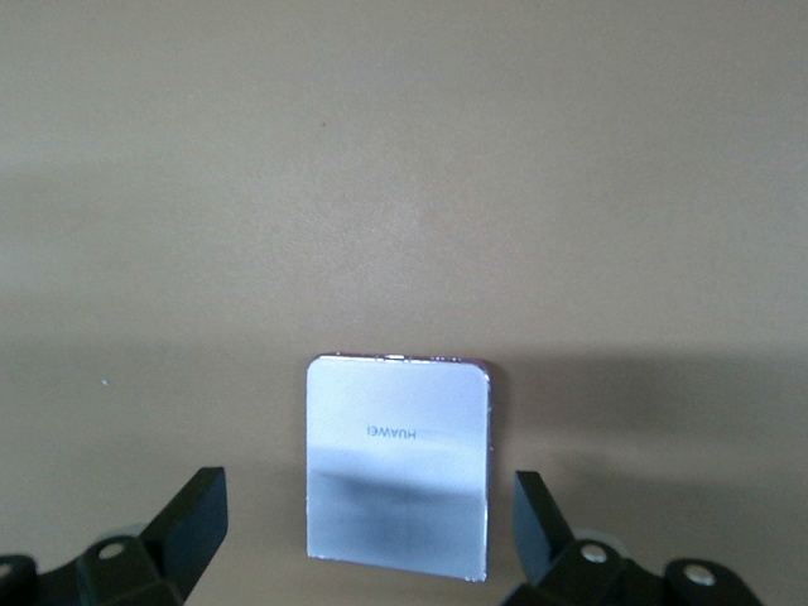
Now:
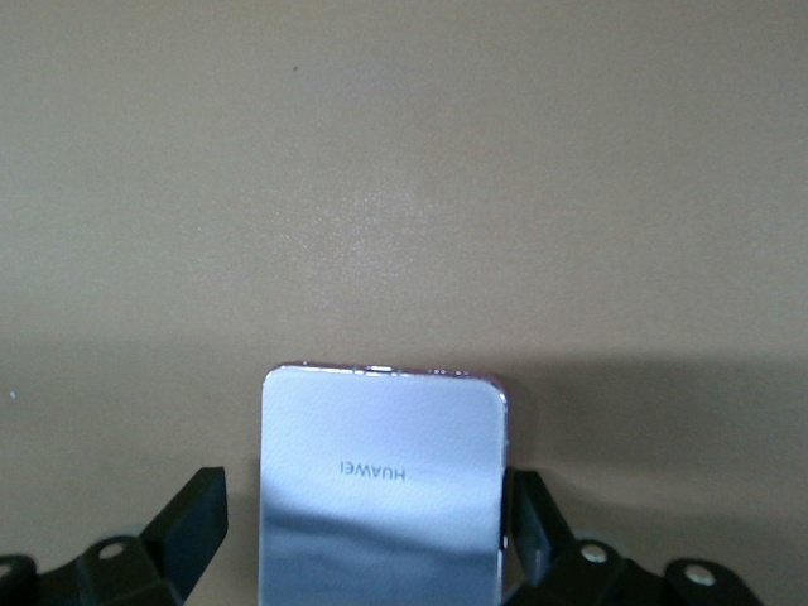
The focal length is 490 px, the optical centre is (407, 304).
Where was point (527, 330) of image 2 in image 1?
[506, 325]
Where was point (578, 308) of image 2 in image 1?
[545, 308]
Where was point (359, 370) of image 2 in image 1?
[379, 358]
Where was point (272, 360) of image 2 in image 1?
[311, 352]
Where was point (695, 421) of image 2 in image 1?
[633, 392]
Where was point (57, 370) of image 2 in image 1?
[139, 363]
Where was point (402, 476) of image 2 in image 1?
[413, 436]
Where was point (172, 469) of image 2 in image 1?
[233, 438]
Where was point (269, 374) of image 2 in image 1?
[312, 362]
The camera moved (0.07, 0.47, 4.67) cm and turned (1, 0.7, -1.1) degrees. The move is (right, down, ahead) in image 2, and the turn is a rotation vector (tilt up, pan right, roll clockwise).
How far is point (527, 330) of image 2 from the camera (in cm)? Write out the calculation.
Same point in image 1: (506, 325)
Lens distortion: small
Without the rotation = (506, 325) rotated by (-1, -0.7, 1.1) degrees = (499, 335)
Parallax in x = 499 - 527 = -28 px
Pixels from centre = 499 - 407 = 92 px
Depth = (focal length × move right - pixels from centre × move ahead) / parallax = (490 × 0.07 - 92 × 4.67) / (-28) = (34.3 - 429.64) / (-28) = -395.34 / (-28) = 14.1 cm
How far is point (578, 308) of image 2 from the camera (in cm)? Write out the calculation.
Same point in image 1: (545, 308)
Lens distortion: small
Without the rotation = (545, 308) rotated by (-1, -0.7, 1.1) degrees = (538, 319)
Parallax in x = 538 - 578 = -40 px
Pixels from centre = 538 - 407 = 131 px
Depth = (focal length × move right - pixels from centre × move ahead) / parallax = (490 × 0.07 - 131 × 4.67) / (-40) = (34.3 - 611.77) / (-40) = -577.47 / (-40) = 14.4 cm
